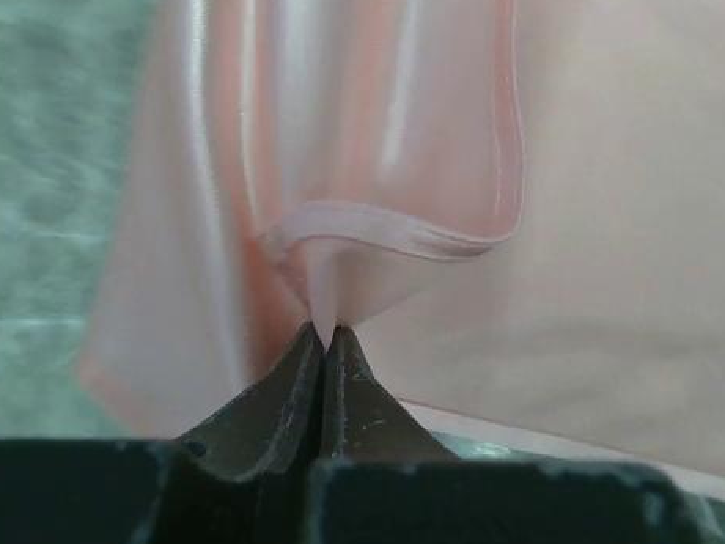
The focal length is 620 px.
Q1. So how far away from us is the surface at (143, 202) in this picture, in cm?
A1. 22 cm

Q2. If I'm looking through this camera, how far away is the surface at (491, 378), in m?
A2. 0.23 m

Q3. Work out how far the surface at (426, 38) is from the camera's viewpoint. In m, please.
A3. 0.21 m

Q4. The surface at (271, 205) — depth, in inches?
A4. 8 in

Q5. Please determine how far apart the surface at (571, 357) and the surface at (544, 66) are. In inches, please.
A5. 4 in

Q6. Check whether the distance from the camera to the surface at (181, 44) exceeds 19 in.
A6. no

